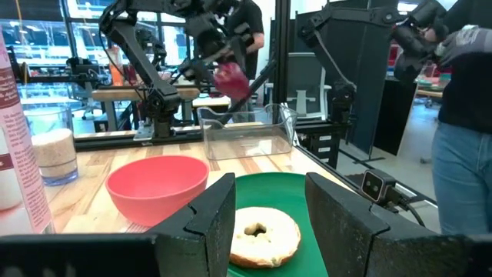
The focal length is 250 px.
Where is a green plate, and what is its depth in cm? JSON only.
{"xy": [265, 189], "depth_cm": 44.9}
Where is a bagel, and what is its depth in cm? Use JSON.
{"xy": [264, 250], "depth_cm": 29.3}
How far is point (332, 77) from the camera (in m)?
0.860
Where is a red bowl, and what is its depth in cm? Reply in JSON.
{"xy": [152, 185], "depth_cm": 43.3}
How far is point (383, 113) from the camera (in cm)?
309.8
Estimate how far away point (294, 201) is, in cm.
42.9
